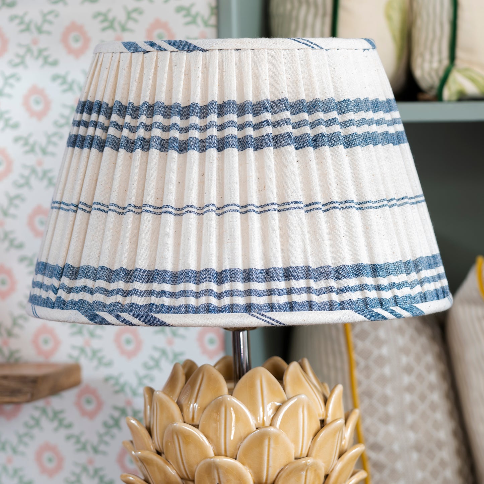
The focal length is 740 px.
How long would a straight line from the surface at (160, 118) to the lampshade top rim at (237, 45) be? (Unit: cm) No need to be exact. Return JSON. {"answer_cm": 8}
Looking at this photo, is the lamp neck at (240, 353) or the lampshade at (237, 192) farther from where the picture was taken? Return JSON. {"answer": "lamp neck"}
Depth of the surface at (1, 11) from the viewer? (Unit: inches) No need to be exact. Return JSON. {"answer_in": 40}
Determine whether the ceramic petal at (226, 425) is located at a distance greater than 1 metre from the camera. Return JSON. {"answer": false}
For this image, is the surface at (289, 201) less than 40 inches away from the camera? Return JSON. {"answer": true}
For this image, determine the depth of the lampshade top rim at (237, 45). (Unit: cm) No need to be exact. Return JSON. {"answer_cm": 59}
